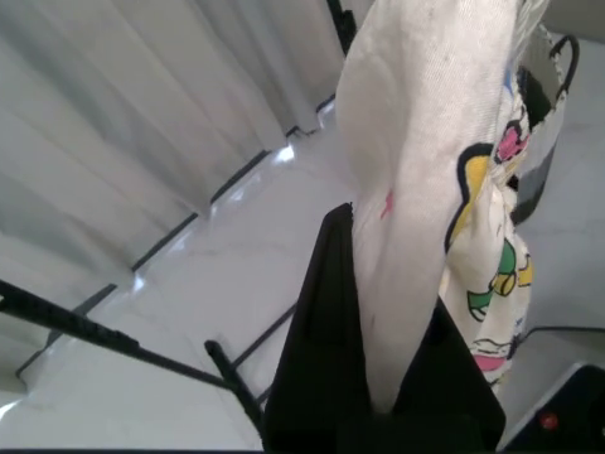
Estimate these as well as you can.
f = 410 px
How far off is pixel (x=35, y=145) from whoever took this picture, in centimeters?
I'd say 120.6 cm.

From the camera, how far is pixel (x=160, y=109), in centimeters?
It's roughly 137.2 cm from the lens.

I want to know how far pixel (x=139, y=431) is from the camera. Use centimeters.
It's 127.4 cm away.

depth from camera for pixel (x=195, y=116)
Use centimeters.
Approximately 146.3 cm.

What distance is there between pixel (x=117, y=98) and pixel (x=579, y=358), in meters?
It comes to 1.369 m.

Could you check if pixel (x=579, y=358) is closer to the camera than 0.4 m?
no

